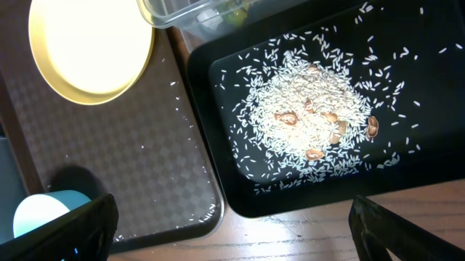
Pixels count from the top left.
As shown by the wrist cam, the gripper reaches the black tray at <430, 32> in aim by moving up.
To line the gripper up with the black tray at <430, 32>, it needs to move nineteen centimetres to the right.
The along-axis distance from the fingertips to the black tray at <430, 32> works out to seventeen centimetres.
